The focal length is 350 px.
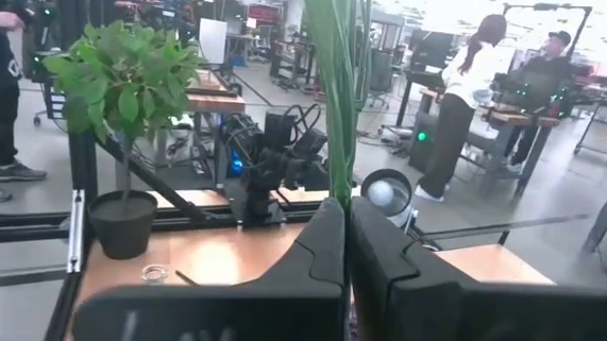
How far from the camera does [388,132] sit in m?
4.280

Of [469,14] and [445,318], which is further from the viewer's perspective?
[469,14]

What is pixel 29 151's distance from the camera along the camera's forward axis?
2556mm

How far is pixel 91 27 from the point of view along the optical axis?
50.5 cm

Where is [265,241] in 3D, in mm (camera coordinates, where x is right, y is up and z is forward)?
(-88, -162, 787)

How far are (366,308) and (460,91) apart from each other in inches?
130.35

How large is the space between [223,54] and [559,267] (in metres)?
2.606

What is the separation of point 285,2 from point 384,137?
2.282m

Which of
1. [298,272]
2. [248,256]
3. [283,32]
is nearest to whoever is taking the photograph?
[298,272]

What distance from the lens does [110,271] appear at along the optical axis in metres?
0.625

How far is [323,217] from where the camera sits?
0.299 feet

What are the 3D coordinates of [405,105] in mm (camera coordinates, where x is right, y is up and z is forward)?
(1324, 845, 4410)

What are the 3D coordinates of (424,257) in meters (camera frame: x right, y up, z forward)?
(0.024, -0.017, 0.069)

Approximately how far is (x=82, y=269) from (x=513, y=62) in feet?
13.194

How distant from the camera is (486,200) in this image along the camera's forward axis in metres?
3.134

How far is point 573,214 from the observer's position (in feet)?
10.079

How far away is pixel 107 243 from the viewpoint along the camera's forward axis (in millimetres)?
640

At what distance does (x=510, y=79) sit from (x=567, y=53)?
62.4 cm

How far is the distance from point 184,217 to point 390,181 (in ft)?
1.563

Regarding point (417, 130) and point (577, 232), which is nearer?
point (577, 232)

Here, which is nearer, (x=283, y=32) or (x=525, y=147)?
(x=525, y=147)

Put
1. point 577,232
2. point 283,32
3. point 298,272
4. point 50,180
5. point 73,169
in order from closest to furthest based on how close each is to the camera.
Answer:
point 298,272
point 73,169
point 50,180
point 577,232
point 283,32

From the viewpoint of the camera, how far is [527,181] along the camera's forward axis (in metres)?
3.296
